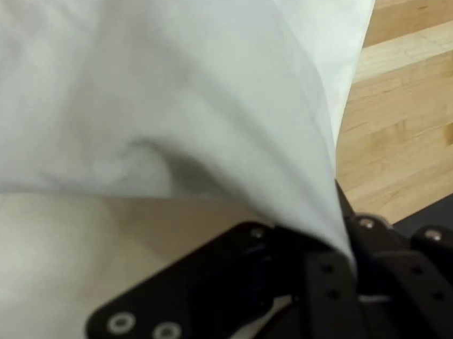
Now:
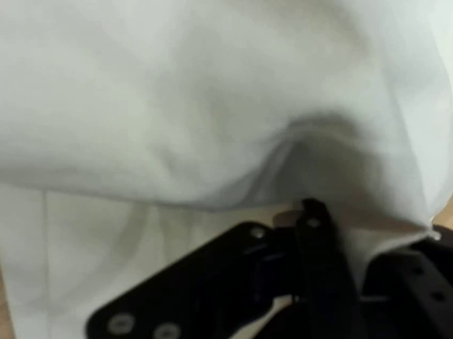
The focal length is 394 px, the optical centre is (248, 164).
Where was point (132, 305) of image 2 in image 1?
on the gripper
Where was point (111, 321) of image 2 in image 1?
on the gripper
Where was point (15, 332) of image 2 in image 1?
out of view
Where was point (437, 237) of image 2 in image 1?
on the gripper
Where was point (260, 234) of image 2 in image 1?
on the gripper
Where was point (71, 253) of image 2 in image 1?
out of view
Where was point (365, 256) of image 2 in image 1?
on the gripper
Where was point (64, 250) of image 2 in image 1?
out of view
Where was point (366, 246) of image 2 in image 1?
on the gripper
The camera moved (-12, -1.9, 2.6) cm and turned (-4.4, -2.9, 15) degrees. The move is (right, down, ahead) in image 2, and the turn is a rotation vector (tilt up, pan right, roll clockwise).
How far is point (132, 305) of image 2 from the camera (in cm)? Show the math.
Match in image 1: it moves with the camera, so can't triangulate
Depth by eye ≈ 8.8 cm
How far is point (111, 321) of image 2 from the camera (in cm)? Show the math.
Match in image 1: it moves with the camera, so can't triangulate
Depth by eye ≈ 8.3 cm
